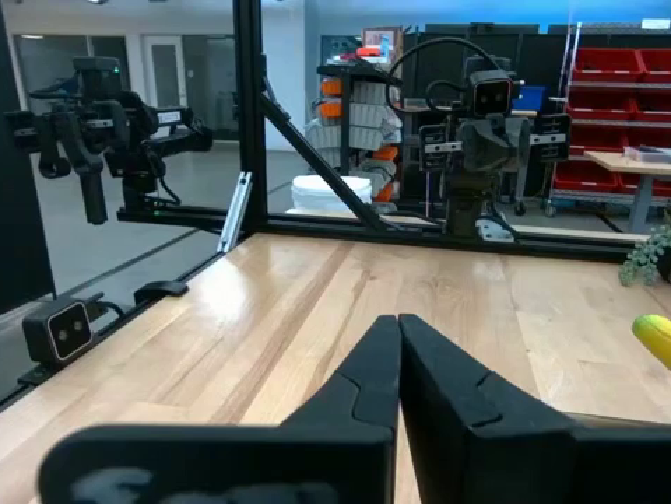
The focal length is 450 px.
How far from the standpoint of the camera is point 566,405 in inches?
14.32

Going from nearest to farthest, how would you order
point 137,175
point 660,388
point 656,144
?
point 660,388, point 137,175, point 656,144

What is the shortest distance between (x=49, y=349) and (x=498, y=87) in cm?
55.1

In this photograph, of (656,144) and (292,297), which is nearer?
(292,297)

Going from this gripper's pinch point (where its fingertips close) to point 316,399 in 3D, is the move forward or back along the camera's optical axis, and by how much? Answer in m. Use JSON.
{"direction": "back", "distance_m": 0.043}

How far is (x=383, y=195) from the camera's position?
3140 millimetres

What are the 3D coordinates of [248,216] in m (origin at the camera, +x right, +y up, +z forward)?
(-0.151, 0.062, 0.789)

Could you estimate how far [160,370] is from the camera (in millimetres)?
408

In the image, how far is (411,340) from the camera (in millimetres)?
88

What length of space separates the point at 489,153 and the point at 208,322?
373 millimetres

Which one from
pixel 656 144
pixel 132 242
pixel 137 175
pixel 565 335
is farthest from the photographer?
pixel 656 144

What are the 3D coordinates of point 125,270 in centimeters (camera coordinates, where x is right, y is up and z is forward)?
(-130.6, -11.7, 283.8)

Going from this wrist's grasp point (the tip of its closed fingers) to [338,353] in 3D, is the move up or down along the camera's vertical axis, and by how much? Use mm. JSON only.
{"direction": "down", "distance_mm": 79}

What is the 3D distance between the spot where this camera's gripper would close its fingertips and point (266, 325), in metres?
0.39

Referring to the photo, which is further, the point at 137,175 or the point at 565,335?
the point at 137,175

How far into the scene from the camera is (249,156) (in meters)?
0.76

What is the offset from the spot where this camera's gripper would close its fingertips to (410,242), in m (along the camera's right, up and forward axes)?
(0.111, 0.034, 0.640)

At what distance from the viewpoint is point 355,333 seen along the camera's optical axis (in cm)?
47.3

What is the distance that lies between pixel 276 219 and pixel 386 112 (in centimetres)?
203.9

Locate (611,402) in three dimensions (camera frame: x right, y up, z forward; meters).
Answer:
(0.232, -0.126, 0.366)

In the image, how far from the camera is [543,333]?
47.6cm

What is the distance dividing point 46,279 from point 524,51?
405.3 centimetres

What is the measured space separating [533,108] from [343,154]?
7.387ft

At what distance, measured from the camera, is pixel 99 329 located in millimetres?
471

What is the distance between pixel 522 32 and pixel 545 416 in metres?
4.63

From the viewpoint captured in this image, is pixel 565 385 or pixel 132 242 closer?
pixel 565 385

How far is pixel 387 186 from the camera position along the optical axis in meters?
3.23
